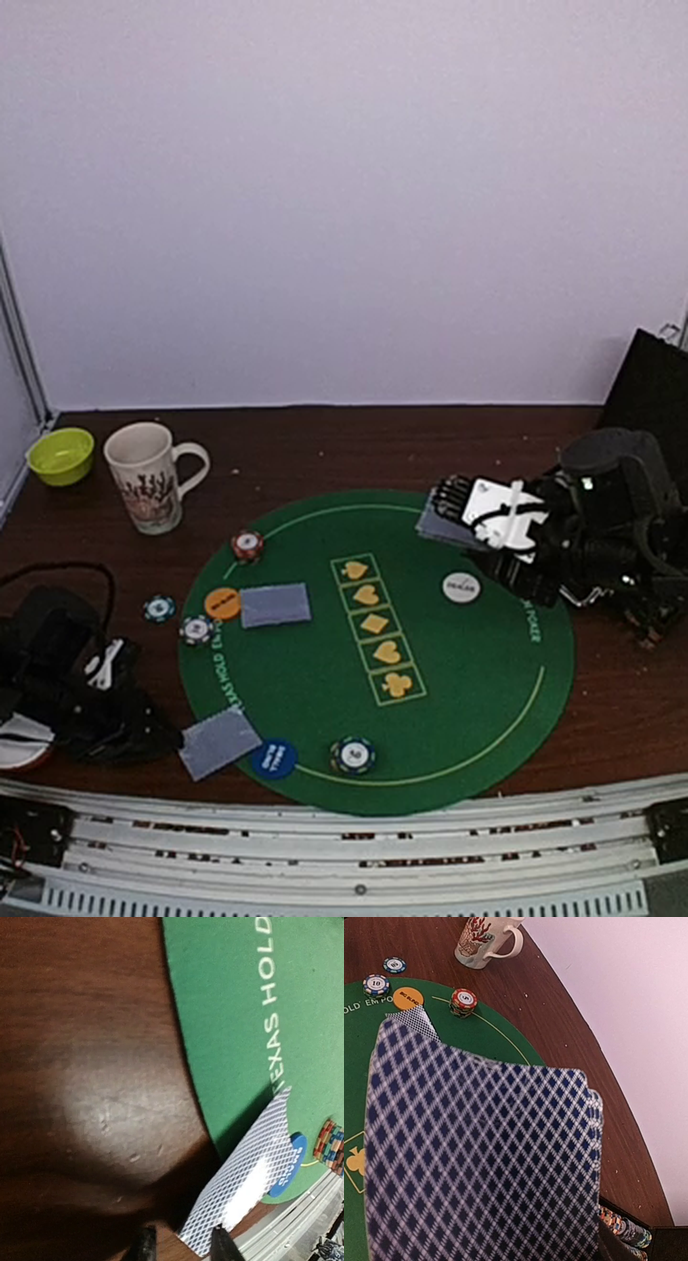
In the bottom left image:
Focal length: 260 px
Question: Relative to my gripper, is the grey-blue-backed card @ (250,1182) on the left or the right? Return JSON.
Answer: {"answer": "right"}

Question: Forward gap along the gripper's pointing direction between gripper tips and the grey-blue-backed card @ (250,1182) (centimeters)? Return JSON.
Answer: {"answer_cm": 3.2}

